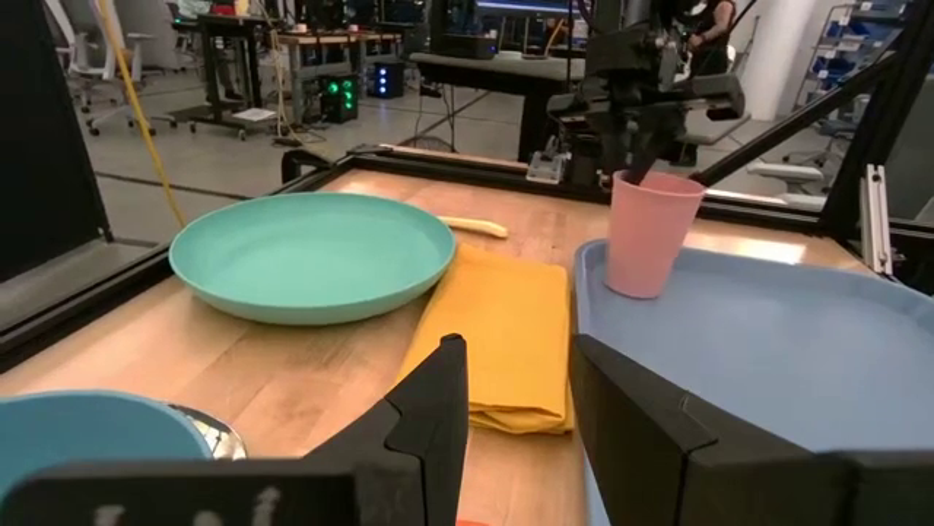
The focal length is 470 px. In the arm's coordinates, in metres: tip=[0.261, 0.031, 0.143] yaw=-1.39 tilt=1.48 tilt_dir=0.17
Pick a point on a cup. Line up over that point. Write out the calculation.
Cup: at (653, 209)
Going straight down, the gripper lands: below the image
Error right in the image ~ 0.148 m
Error up in the image ~ 0.289 m
Image right, in the arm's axes = (cos(yaw), sin(yaw)) = (cos(-1.39), sin(-1.39)) = (0.180, -0.984)
Image up, in the arm's axes = (-sin(yaw), cos(yaw)) = (0.984, 0.180)
Move = error right * image right + error up * image up = 0.148 * (0.180, -0.984) + 0.289 * (0.984, 0.180) = (0.311, -0.094) m
Target = tip + move = (0.261, 0.031) + (0.311, -0.094) = (0.572, -0.063) m
Length of the move = sqrt(0.311**2 + (-0.094)**2) = 0.325 m
Lined up before the move (within 0.02 m)? 0.325 >= 0.02, so no
